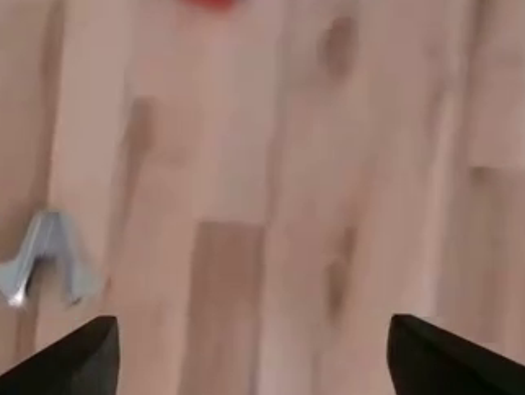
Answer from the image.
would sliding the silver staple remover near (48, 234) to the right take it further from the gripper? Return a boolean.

false

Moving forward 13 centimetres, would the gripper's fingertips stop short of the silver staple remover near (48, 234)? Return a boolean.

true

